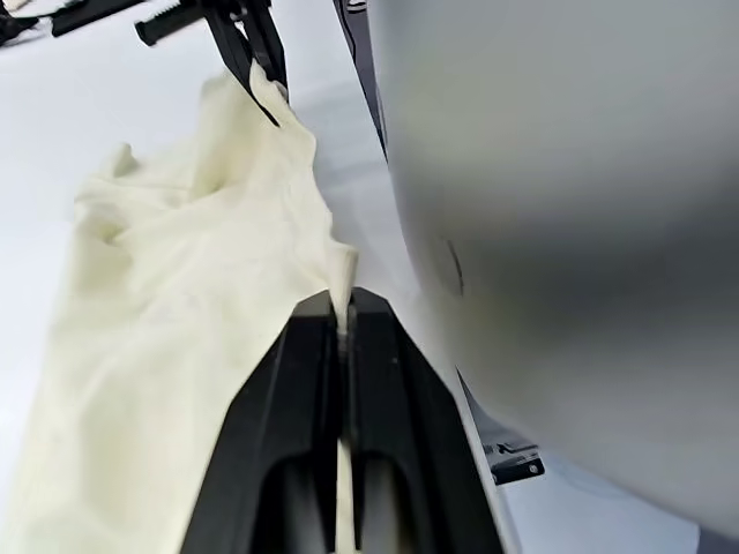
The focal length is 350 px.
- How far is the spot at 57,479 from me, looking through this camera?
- 0.148 metres
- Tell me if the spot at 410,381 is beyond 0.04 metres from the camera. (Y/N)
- Y
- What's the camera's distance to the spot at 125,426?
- 0.160 metres
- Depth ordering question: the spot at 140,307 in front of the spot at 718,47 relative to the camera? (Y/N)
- N
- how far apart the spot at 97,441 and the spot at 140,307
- 0.070 metres
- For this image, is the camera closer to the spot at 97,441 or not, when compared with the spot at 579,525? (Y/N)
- N
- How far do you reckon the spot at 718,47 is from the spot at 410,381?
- 0.077 metres
